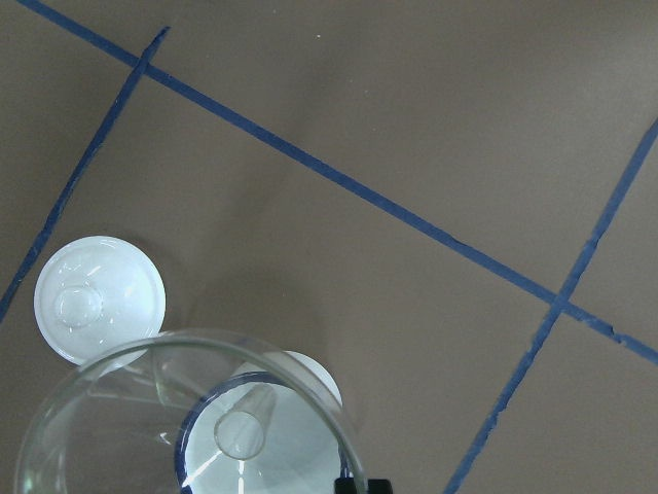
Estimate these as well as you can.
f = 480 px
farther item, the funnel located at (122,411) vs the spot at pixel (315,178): The spot at pixel (315,178).
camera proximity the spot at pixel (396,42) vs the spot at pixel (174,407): The spot at pixel (174,407).
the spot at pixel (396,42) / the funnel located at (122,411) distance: 33.7 cm.
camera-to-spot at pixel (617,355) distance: 38.4 cm.
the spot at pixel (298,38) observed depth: 39.6 cm.
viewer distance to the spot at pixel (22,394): 40.3 cm.
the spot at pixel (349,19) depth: 39.4 cm.
